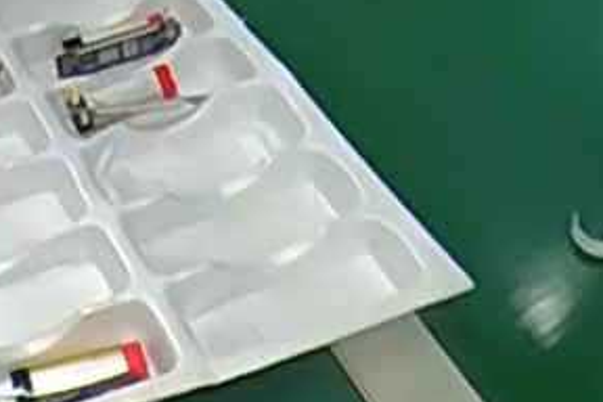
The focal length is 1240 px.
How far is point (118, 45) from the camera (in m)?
0.64
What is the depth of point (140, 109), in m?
0.60
